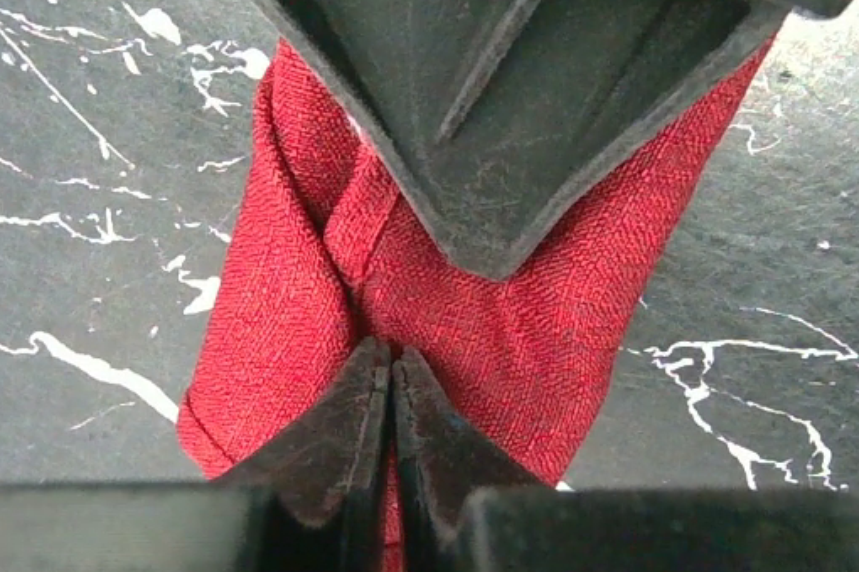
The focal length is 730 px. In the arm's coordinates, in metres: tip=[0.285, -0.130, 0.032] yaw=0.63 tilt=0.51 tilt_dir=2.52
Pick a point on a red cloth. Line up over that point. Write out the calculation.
Red cloth: at (342, 276)
Going straight down, the gripper lands at: (405, 312)
Error right in the picture ≈ -0.009 m
Error up in the picture ≈ 0.016 m
Picture right, in the arm's axes = (cos(yaw), sin(yaw)) = (cos(0.63), sin(0.63)) = (0.808, 0.589)
Picture up, in the arm's axes = (-sin(yaw), cos(yaw)) = (-0.589, 0.808)
Move = error right × picture right + error up × picture up = -0.009 × (0.808, 0.589) + 0.016 × (-0.589, 0.808) = (-0.017, 0.008) m
Goal = tip + move = (0.285, -0.130) + (-0.017, 0.008) = (0.268, -0.122) m
Distance to move = √((-0.017)² + 0.008²) = 0.019 m
Lined up already (within 0.02 m)? 0.019 < 0.02, so yes
